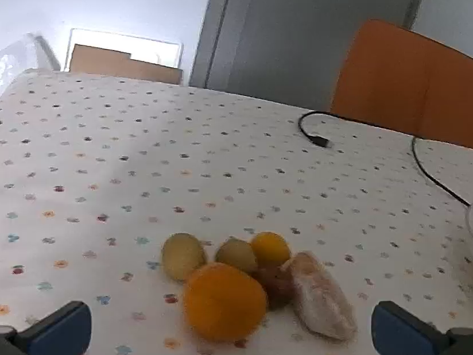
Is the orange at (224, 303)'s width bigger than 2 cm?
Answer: yes
